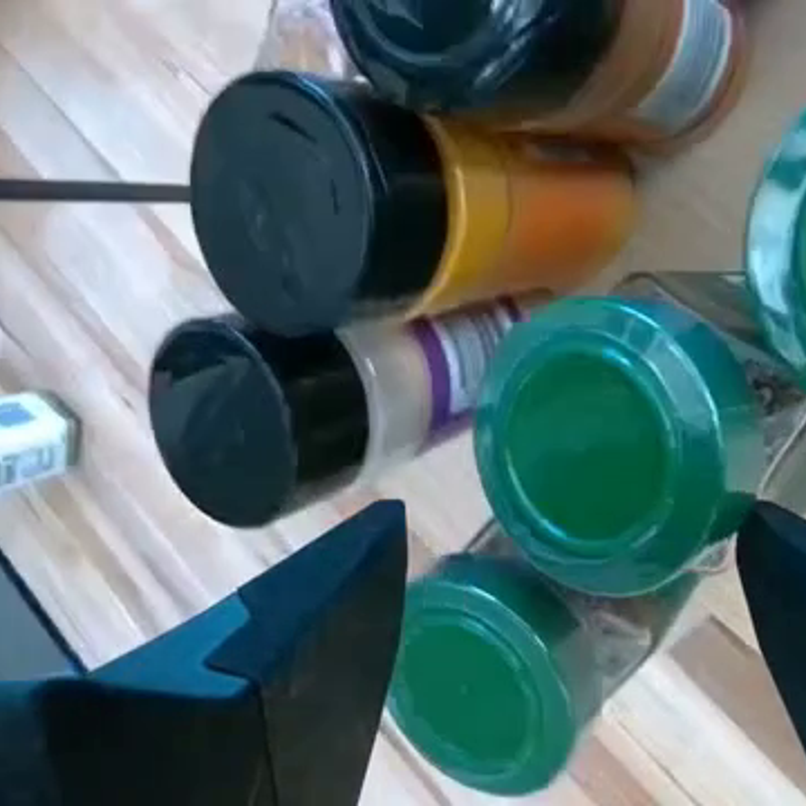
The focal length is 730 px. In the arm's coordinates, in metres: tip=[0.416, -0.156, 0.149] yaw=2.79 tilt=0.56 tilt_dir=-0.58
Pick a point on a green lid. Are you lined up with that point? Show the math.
Green lid: at (612, 448)
Spot straight below the gripper: (579, 527)
Gap right in the image ≈ 0.006 m
Gap up in the image ≈ 0.015 m
Image right, in the arm's axes = (cos(yaw), sin(yaw)) = (cos(2.79), sin(2.79)) = (-0.939, 0.344)
Image up, in the arm's axes = (-sin(yaw), cos(yaw)) = (-0.344, -0.939)
Move = gap right × image right + gap up × image up = 0.006 × (-0.939, 0.344) + 0.015 × (-0.344, -0.939) = (-0.011, -0.012) m
Target = tip + move = (0.416, -0.156) + (-0.011, -0.012) = (0.405, -0.168) m
Distance to move = √((-0.011)² + (-0.012)²) = 0.016 m
Lined up (within 0.02 m)? 0.016 < 0.02, so yes
